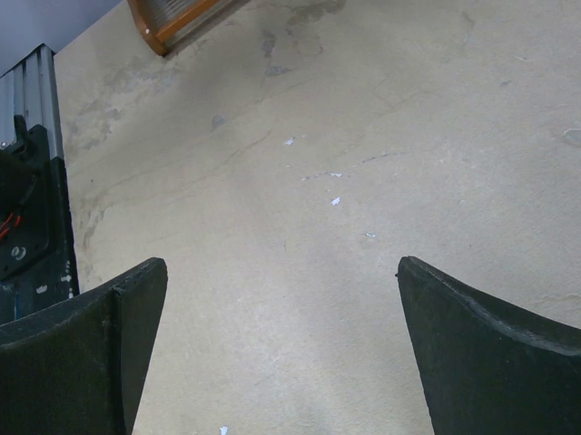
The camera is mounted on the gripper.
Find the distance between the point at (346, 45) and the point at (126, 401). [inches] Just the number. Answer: 12.5
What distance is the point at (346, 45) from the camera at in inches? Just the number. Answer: 13.3
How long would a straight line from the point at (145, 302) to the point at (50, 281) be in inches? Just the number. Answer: 11.5
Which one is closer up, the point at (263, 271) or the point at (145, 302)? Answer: point at (145, 302)
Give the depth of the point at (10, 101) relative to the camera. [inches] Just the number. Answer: 21.7
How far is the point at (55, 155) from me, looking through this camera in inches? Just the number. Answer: 17.6
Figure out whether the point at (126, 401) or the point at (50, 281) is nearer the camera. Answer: point at (126, 401)
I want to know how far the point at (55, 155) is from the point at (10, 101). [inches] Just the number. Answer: 7.4
